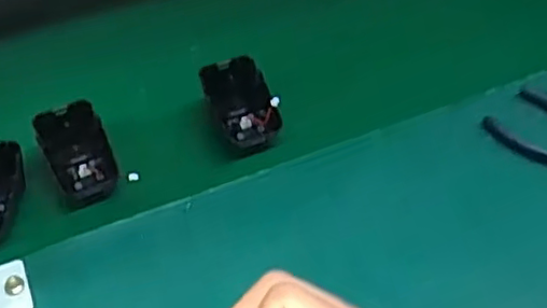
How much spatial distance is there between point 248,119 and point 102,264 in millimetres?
155

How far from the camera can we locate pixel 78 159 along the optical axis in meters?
0.496

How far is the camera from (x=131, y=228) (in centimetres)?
45.7

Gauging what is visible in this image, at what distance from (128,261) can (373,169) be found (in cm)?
21.1

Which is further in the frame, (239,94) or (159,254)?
(239,94)

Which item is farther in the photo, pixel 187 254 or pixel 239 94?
pixel 239 94

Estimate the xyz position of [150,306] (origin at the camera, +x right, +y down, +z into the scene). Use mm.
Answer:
(-81, 100, 453)

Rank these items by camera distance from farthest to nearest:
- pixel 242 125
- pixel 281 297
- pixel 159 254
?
pixel 242 125, pixel 159 254, pixel 281 297

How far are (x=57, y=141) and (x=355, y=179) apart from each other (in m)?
0.229

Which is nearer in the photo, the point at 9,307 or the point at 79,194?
the point at 9,307

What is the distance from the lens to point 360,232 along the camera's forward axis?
613 mm

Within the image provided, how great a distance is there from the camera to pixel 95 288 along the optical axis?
44.0 cm

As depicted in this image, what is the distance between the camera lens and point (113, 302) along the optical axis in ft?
1.454

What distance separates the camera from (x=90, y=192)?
0.484 meters

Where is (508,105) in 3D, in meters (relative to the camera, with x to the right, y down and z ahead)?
(0.174, -0.036, 0.535)

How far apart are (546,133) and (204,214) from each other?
10.19 inches

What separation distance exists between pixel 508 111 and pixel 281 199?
18.1 centimetres

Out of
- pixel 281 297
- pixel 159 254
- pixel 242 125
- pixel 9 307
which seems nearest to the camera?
pixel 281 297

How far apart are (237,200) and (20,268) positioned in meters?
0.151

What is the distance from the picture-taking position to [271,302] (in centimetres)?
23.7

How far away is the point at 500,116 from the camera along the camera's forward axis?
53.6cm

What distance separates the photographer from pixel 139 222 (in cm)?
45.9

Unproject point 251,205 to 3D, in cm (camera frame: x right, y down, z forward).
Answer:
(-1.6, 3.7, 49.7)
